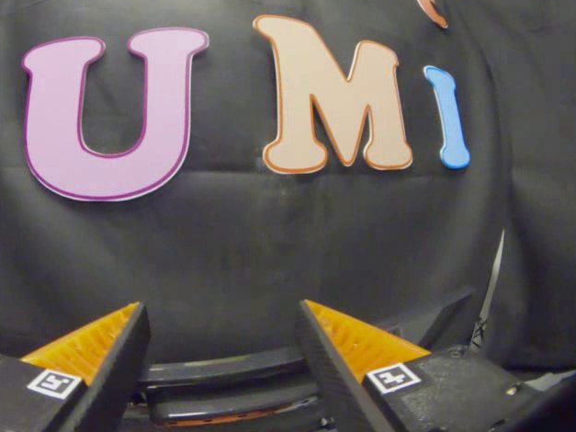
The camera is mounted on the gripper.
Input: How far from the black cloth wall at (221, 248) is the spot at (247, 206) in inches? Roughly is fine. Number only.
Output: 3
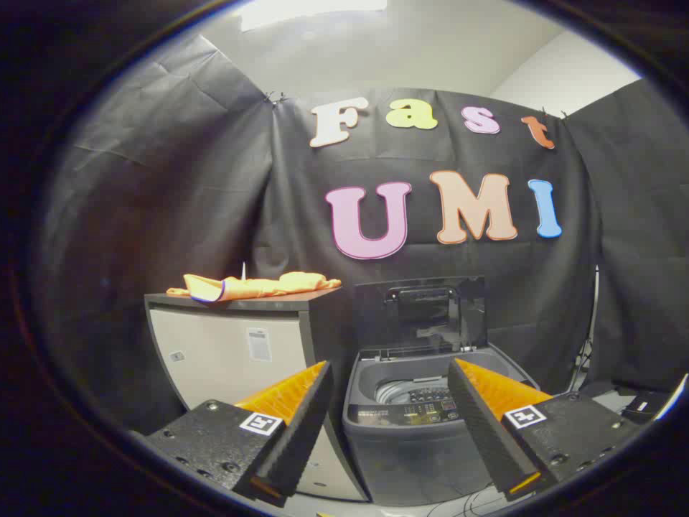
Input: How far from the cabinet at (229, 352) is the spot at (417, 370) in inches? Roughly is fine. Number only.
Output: 18
